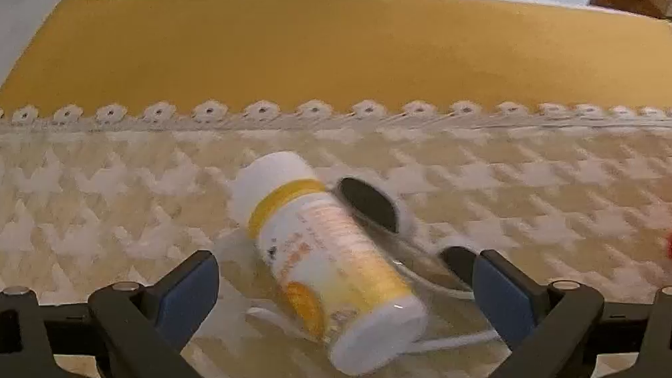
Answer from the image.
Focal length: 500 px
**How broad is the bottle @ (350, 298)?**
4.2 cm

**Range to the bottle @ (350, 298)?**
18.5 cm

